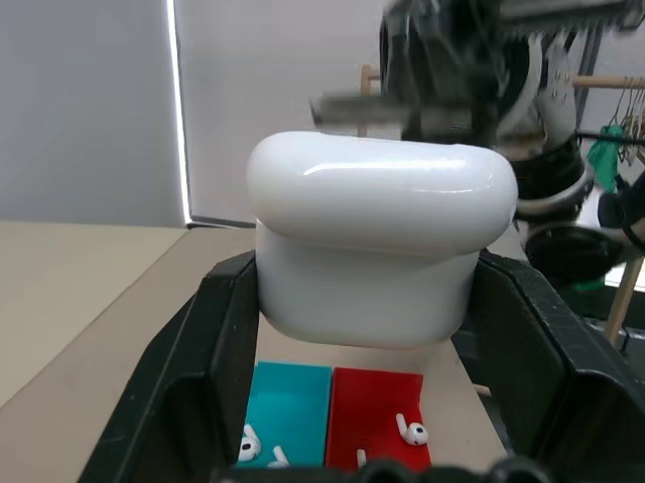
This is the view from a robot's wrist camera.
- Tell me the distance from the viewpoint to the spot at pixel (227, 342). Use a full sentence.
- By my estimate, the spot at pixel (227, 342) is 6.6 cm from the camera.
- Tell me the distance from the viewpoint to the spot at pixel (275, 291). Use a full sentence.
- By my estimate, the spot at pixel (275, 291) is 9.1 cm from the camera.
- Tell me the distance from the viewpoint to the spot at pixel (541, 454). Use a full sentence.
- By my estimate, the spot at pixel (541, 454) is 6.5 cm from the camera.
- Tell me the distance from the viewpoint to the spot at pixel (284, 185). Use a full sentence.
- By my estimate, the spot at pixel (284, 185) is 7.4 cm from the camera.
- Tell me the distance from the viewpoint to the spot at pixel (447, 450). Use a full sentence.
- By my estimate, the spot at pixel (447, 450) is 28.6 cm from the camera.
